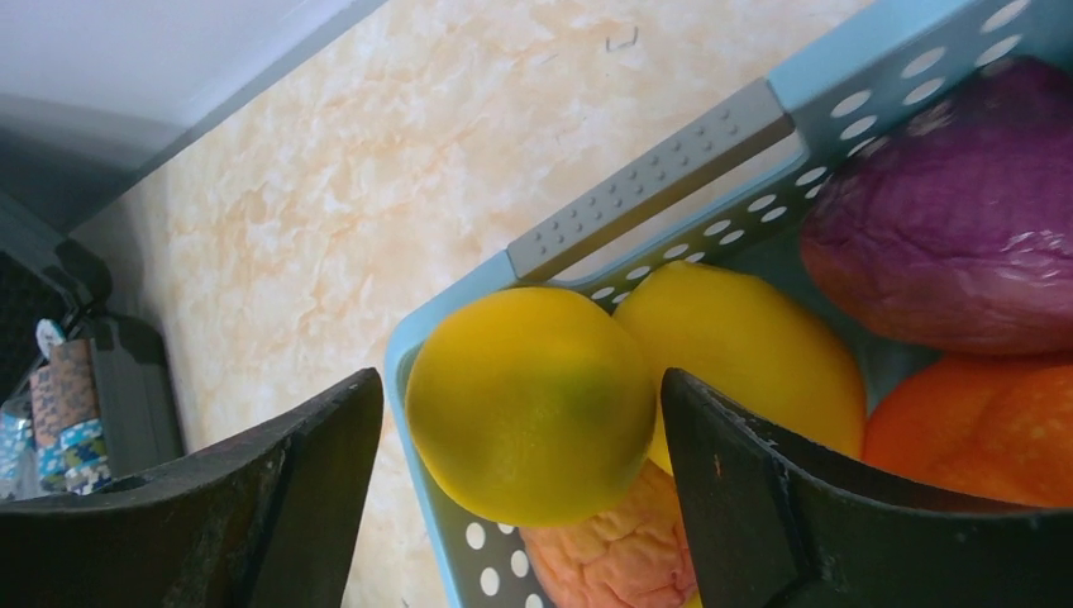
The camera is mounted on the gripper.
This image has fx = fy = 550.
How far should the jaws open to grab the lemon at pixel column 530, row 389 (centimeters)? ~6.0 centimeters
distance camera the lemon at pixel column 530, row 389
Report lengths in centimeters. ~12.4 centimeters
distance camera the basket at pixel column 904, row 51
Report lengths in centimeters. ~10.9 centimeters
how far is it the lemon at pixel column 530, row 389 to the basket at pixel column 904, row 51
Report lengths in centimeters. ~10.4 centimeters
